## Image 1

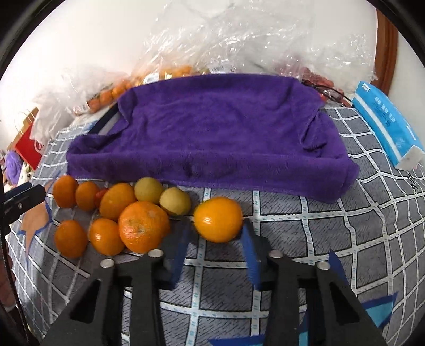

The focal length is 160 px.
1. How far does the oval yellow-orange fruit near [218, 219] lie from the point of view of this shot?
Around 10.6 centimeters.
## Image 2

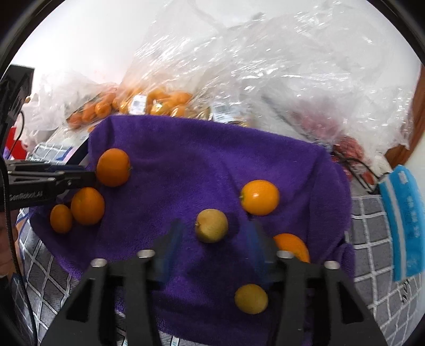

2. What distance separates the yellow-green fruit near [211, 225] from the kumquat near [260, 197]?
Around 4.6 centimeters.
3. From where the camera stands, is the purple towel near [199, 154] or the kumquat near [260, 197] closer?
The kumquat.
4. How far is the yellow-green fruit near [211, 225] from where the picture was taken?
Around 12.2 centimeters.
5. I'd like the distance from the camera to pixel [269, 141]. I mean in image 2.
Around 18.0 centimeters.
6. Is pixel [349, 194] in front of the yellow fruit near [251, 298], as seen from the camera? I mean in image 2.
No.
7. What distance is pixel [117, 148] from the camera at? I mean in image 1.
Around 19.6 centimeters.
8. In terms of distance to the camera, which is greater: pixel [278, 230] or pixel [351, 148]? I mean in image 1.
Pixel [351, 148].
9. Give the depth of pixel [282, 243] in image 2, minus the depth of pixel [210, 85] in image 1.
-14.4 centimeters.
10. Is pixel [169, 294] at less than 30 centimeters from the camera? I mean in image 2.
Yes.
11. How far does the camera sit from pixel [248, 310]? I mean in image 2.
Around 8.8 centimeters.
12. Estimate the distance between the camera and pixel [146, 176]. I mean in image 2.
Around 17.7 centimeters.
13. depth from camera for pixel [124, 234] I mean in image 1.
Around 10.3 centimeters.
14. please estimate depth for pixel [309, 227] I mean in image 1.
Around 11.3 centimeters.
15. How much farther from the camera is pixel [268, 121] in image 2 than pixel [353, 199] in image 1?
9.0 centimeters.
